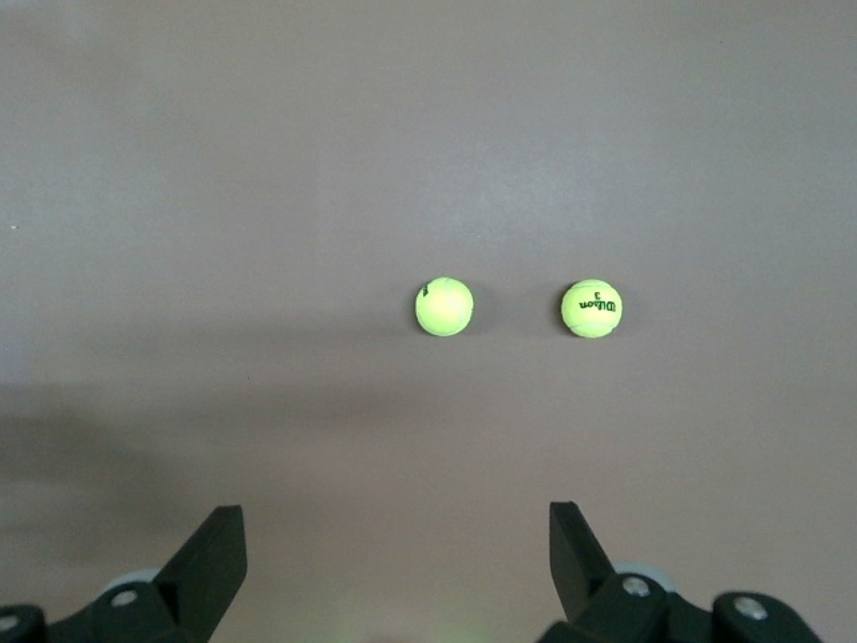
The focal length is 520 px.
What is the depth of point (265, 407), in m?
0.658
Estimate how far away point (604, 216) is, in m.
0.622
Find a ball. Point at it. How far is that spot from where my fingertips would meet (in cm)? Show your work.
Where the fingertips would meet: at (397, 512), depth ≈ 16.4 cm
Ball: at (445, 300), depth ≈ 57.5 cm
Forward = object depth - fingertip depth = 57.5 - 16.4 = 41.1 cm
Right of the fingertips ≈ 2.6 cm
Down from the fingertips ≈ -8.5 cm
Distance = √(forward² + right² + down²) = √(41.1² + 2.6² + (-8.5)²) = 42.1 cm
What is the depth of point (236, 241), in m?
0.629
